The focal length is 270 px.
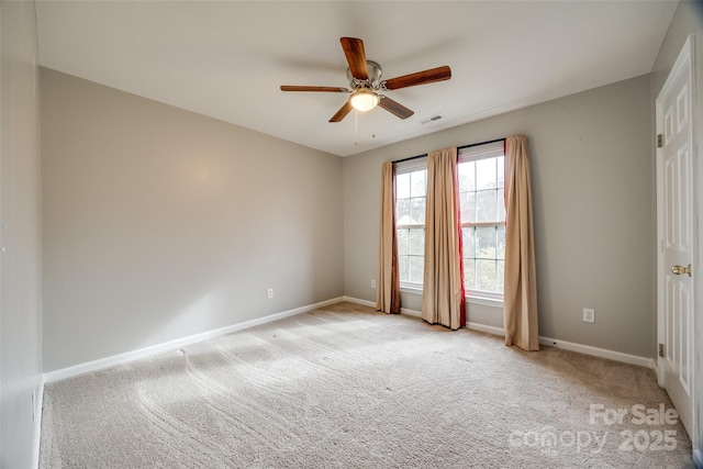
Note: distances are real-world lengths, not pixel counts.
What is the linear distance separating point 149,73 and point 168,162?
0.81 meters

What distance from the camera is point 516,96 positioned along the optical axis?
8.80 feet

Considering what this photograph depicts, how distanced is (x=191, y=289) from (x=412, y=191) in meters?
3.07

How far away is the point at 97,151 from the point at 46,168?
362 millimetres

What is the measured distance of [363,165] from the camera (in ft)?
14.4

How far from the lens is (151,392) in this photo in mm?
2010

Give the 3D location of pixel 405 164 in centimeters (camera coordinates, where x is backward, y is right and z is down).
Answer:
(-389, 78, -101)

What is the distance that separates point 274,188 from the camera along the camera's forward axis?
3701mm

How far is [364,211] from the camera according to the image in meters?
4.38

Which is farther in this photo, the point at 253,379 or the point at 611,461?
the point at 253,379

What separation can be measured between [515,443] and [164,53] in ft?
11.4

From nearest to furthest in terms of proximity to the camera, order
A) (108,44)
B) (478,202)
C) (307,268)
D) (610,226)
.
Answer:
1. (108,44)
2. (610,226)
3. (478,202)
4. (307,268)

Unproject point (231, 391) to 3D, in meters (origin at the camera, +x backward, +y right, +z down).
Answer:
(-2.03, -0.90, 1.18)

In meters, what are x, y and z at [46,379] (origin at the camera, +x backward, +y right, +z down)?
(-2.10, -2.36, 1.12)

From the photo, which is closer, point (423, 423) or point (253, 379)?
point (423, 423)

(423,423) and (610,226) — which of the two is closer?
(423,423)

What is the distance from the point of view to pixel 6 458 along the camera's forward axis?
0.70m

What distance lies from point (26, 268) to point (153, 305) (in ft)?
5.11

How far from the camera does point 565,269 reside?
2674 millimetres

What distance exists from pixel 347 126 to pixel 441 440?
3.15 meters

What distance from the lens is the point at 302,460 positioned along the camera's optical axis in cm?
141

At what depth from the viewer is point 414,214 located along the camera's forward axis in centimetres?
394

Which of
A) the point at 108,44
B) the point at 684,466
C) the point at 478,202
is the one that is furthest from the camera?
the point at 478,202
